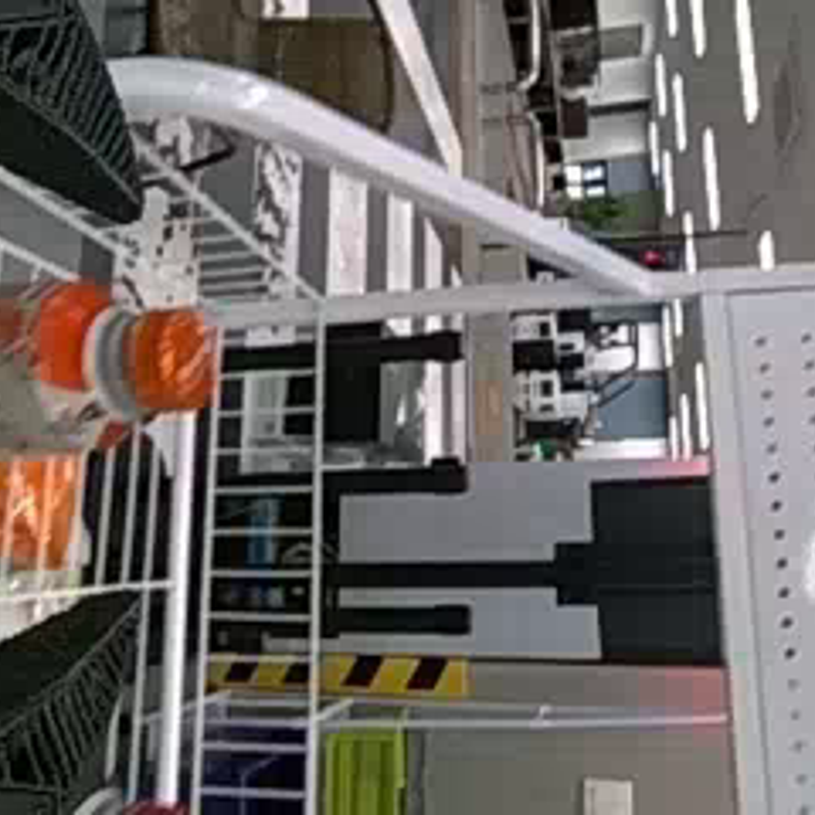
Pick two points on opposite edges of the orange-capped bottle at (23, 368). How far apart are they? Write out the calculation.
Real span ≈ 5.9 cm
Endpoints: (19, 288), (29, 454)
Apparent span = √((29 - 19)² + (454 - 288)²) = 166 px
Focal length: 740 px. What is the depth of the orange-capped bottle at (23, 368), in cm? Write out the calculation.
Depth = focal length · real span / apparent span = 740 · 5.9 / 166 = 26.3 cm
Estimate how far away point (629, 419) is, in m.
7.724
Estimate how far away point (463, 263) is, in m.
6.390
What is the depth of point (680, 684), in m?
1.912
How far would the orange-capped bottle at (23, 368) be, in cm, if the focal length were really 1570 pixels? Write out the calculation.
Depth = focal length · real span / apparent span = 1570 · 5.9 / 166 = 55.8 cm
